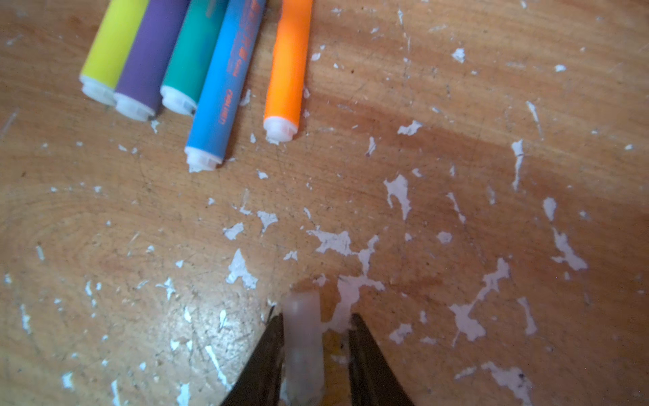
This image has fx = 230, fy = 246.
Along the camera's viewing axis, the spot at x=192, y=150 is 3.7 inches out.
The spot at x=443, y=157 sits 4.2 inches from the camera.
Seen from the camera, the spot at x=248, y=309 lies at a depth of 3.9 inches.
The camera sees the spot at x=187, y=284 at a depth of 4.0 inches.
From where the picture was taken, the spot at x=433, y=313 is about 3.9 inches away.
